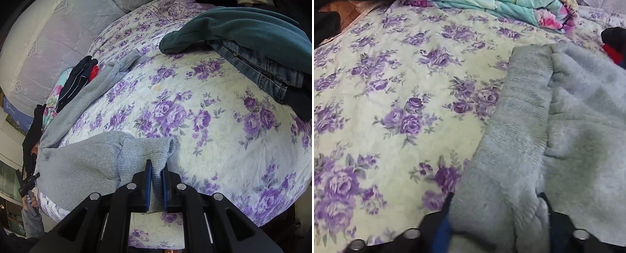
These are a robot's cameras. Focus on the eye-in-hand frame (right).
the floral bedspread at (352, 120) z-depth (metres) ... 0.160
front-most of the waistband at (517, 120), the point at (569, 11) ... waistband at (517, 120)
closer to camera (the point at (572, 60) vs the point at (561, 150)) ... point at (561, 150)
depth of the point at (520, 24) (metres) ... 0.352
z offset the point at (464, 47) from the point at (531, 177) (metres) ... 0.165
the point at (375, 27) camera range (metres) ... 0.315
